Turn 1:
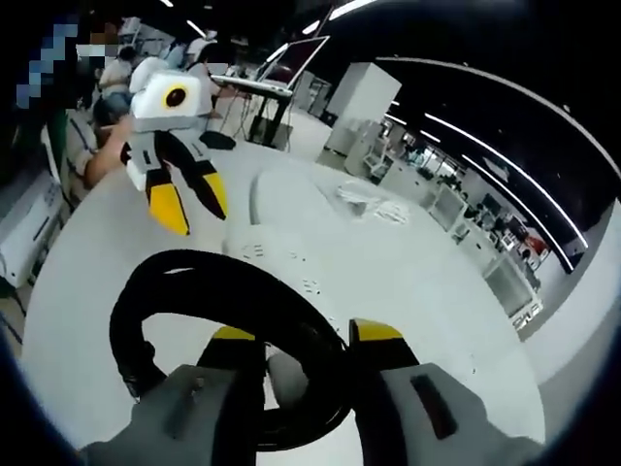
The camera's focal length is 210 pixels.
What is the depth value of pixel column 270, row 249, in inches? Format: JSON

{"estimate_in": 9.3}

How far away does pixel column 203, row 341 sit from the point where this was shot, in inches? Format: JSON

{"estimate_in": 5.6}

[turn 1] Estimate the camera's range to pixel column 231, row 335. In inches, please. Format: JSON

{"estimate_in": 3.4}

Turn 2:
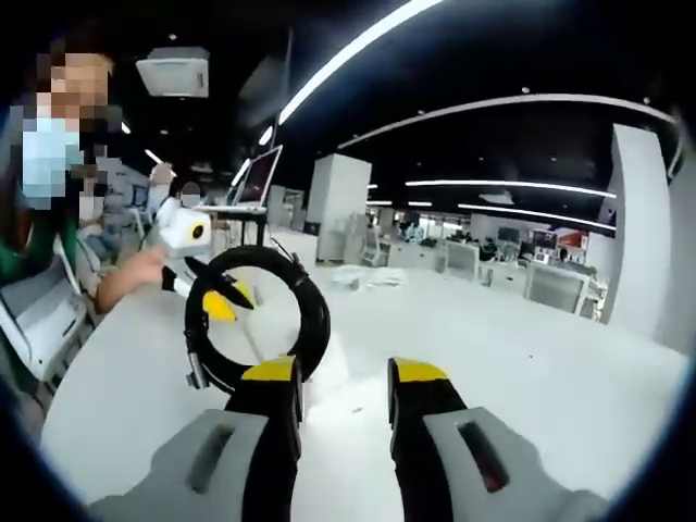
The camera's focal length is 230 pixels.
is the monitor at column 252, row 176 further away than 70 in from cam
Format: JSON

{"estimate": false}

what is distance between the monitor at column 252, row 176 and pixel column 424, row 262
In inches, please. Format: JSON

{"estimate_in": 89.7}

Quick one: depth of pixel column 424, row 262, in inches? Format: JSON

{"estimate_in": 105.9}

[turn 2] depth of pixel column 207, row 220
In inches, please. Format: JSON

{"estimate_in": 11.1}

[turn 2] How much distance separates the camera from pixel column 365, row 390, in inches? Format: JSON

{"estimate_in": 8.3}

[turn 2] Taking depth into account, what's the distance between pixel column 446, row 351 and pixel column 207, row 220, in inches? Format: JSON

{"estimate_in": 15.5}

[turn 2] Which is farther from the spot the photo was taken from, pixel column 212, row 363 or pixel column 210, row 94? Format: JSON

{"estimate": "pixel column 210, row 94"}

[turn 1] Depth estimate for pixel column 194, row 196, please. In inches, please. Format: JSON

{"estimate_in": 10.8}

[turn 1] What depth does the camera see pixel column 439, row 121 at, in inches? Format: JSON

{"estimate_in": 143.9}

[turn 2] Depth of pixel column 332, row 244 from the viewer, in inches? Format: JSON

{"estimate_in": 189.0}

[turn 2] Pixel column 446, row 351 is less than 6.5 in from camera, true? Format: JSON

{"estimate": false}

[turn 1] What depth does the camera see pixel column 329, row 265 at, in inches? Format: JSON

{"estimate_in": 11.5}

